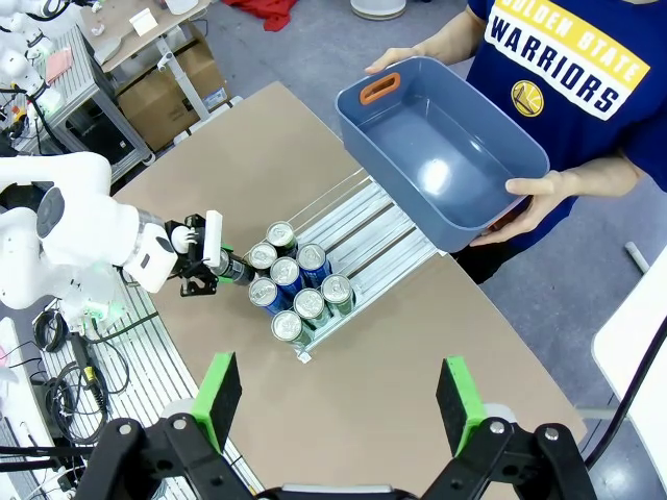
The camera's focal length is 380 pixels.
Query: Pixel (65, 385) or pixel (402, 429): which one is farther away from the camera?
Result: pixel (65, 385)
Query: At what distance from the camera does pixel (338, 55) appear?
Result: around 83.9 inches
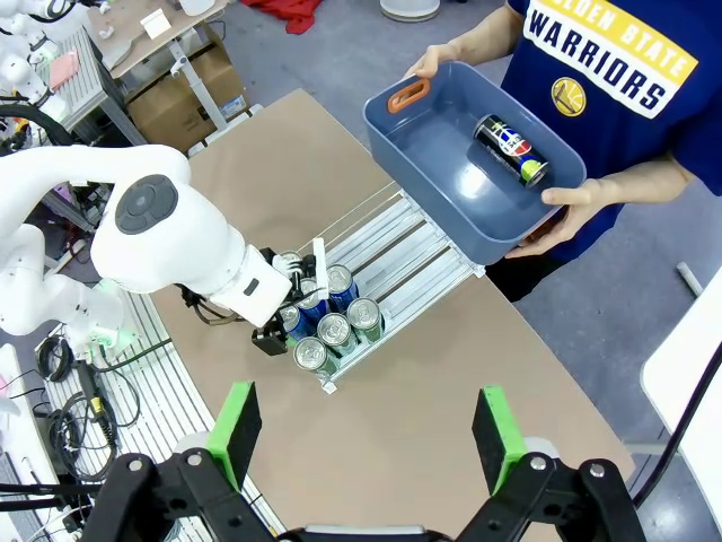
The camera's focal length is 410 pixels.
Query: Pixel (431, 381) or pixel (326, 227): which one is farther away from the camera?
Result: pixel (326, 227)
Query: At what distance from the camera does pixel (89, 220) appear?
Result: around 73.7 inches
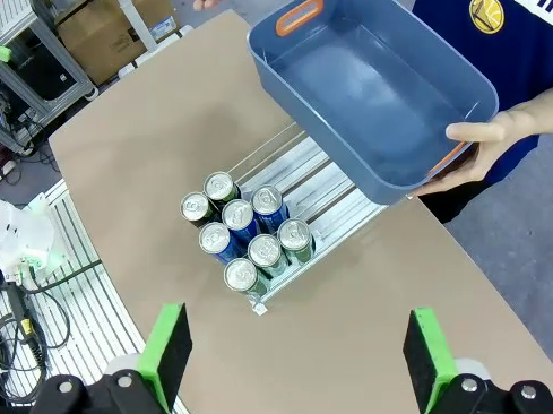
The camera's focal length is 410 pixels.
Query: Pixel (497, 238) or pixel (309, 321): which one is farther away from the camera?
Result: pixel (497, 238)
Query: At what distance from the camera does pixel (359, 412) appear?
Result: around 25.8 inches
